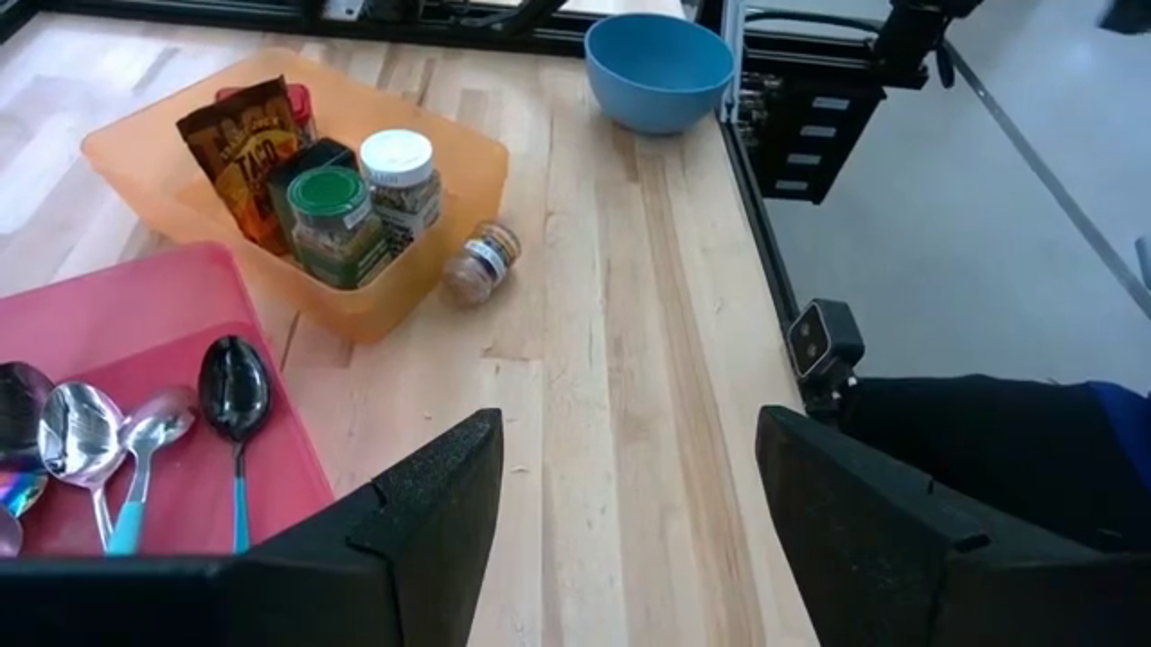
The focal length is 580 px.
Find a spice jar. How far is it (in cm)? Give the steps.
Pixel: (337, 232)
Edges: (310, 172), (360, 285)
Apparent size = sqrt((360 - 310)^2 + (285 - 172)^2) = 124 px
Actual size ≈ 7.4 cm
Depth = focal length * actual size / apparent size = 580 * 7.4 / 124 = 34.6 cm
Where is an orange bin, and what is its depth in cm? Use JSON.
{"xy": [137, 153], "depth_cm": 45.1}
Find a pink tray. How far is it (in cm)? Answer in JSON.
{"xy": [114, 329], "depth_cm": 36.8}
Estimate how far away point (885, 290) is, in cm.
171.1
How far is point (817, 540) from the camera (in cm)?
8.5
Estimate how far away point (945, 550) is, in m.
0.06
